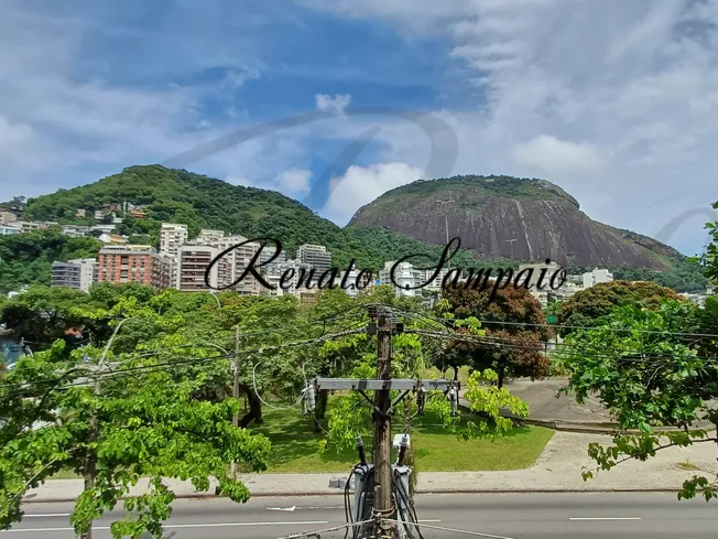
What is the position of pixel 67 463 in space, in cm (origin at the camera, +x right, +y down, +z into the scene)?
(-457, 305, 804)

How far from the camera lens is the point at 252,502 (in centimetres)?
1471

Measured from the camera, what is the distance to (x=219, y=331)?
2040 cm

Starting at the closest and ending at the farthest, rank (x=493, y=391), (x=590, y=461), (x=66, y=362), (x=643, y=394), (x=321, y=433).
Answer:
(x=643, y=394) → (x=66, y=362) → (x=493, y=391) → (x=590, y=461) → (x=321, y=433)

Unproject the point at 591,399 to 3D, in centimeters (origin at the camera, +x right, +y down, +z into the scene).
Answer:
(1454, 811, 2998)

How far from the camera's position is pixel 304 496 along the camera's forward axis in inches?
590

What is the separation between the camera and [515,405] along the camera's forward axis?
13.8 meters

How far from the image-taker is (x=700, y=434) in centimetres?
565

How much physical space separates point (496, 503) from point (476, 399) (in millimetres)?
2977

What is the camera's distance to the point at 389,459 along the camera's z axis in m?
6.30

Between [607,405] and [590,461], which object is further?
[590,461]

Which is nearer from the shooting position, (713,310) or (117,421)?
(713,310)

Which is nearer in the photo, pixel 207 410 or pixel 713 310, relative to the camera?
pixel 713 310

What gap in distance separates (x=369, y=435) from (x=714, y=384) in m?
14.7

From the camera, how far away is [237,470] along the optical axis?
17.3m

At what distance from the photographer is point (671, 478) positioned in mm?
15609

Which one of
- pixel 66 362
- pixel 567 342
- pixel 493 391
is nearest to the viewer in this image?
pixel 567 342

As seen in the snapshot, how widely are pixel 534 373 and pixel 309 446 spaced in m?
10.5

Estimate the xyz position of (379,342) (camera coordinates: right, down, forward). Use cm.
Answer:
(28, 98, 661)

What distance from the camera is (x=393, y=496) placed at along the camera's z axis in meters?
6.49

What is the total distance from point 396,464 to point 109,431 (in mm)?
4221

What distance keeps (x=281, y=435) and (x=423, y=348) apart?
7.19m

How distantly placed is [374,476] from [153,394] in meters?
3.57
